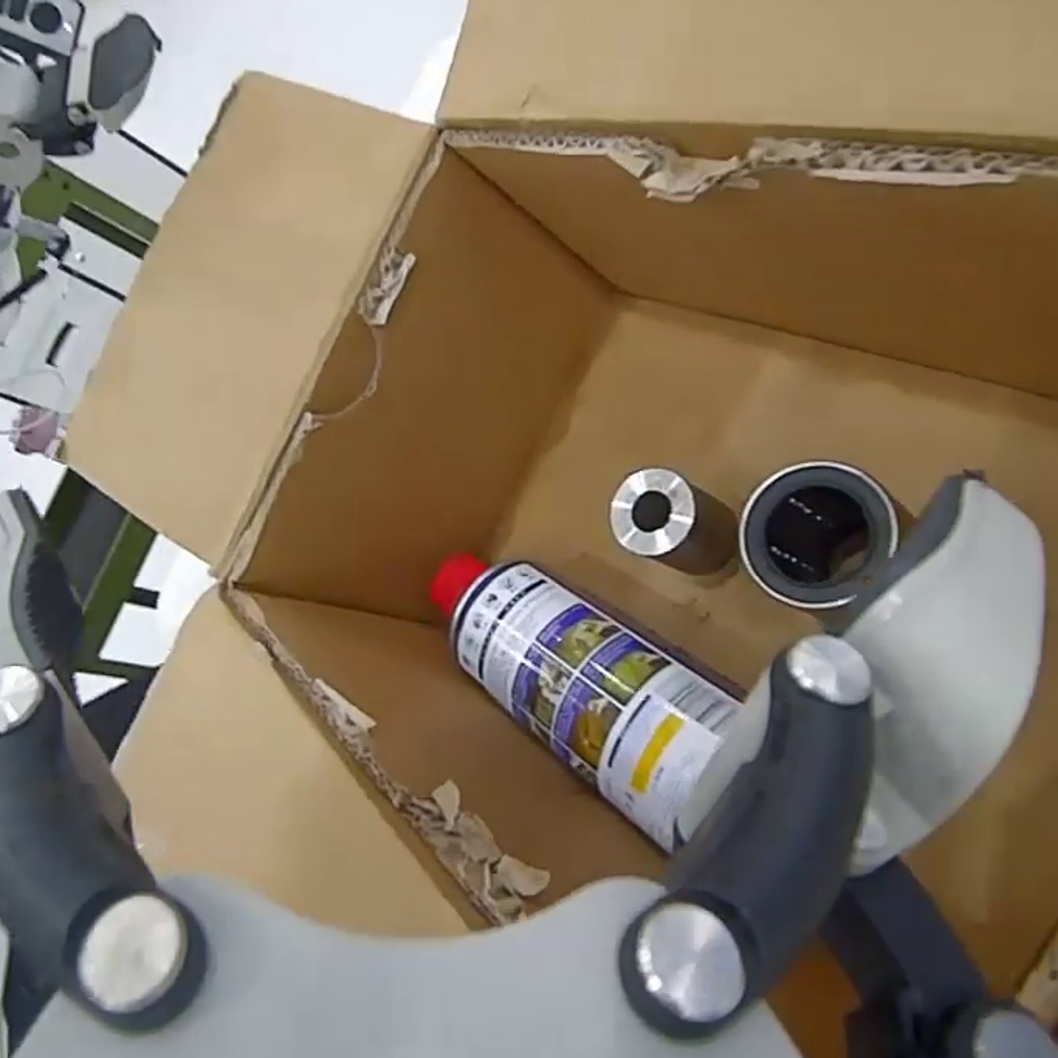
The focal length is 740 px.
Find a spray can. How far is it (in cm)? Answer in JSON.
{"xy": [592, 693], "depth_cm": 29.0}
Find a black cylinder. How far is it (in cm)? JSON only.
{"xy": [814, 538], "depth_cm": 28.5}
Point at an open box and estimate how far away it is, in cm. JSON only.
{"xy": [871, 309], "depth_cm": 27.2}
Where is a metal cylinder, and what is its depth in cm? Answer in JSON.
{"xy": [659, 522], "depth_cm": 32.5}
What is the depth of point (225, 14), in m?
3.071
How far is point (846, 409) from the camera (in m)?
0.318
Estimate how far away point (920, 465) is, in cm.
29.1
